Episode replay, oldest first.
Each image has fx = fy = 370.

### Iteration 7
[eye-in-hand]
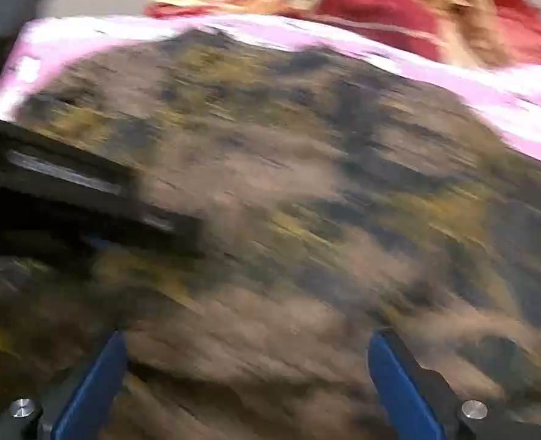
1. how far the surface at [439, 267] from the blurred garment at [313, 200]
7.7cm
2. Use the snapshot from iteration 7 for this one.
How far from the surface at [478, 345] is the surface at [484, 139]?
16.0cm
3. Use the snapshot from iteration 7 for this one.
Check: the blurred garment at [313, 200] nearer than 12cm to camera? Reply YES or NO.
NO

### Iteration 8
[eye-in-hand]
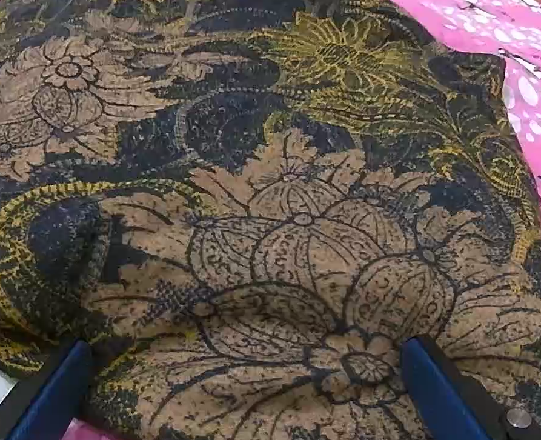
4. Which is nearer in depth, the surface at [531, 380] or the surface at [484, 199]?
The surface at [531, 380]
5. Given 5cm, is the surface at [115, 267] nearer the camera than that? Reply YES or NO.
NO

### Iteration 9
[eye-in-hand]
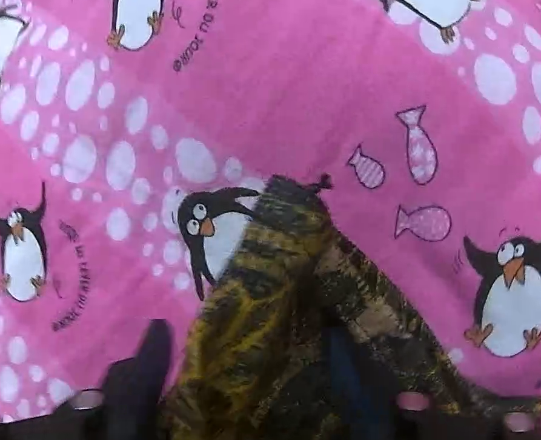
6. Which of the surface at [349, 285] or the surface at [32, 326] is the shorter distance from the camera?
The surface at [349, 285]
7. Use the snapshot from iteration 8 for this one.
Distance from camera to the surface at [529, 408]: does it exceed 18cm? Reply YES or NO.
NO
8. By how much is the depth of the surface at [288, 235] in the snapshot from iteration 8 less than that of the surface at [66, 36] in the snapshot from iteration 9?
2.3cm
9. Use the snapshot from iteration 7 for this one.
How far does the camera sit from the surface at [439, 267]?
17.2cm
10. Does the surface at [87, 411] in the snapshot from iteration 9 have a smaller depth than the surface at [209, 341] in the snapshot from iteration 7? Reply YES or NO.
YES
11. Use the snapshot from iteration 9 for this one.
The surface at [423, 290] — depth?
11.8cm
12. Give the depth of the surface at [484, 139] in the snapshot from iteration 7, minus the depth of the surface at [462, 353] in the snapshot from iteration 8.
13.1cm
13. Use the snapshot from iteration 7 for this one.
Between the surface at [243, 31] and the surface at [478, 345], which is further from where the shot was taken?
The surface at [243, 31]
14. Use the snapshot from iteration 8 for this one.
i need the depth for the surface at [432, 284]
11.4cm
